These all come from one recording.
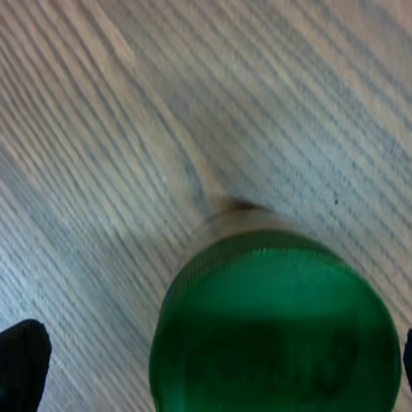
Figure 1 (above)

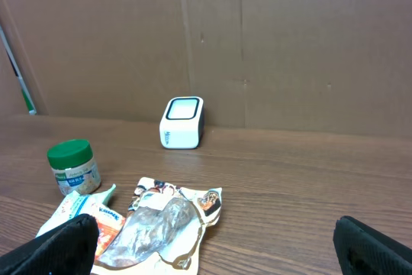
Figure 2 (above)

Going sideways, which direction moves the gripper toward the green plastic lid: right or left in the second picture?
Left
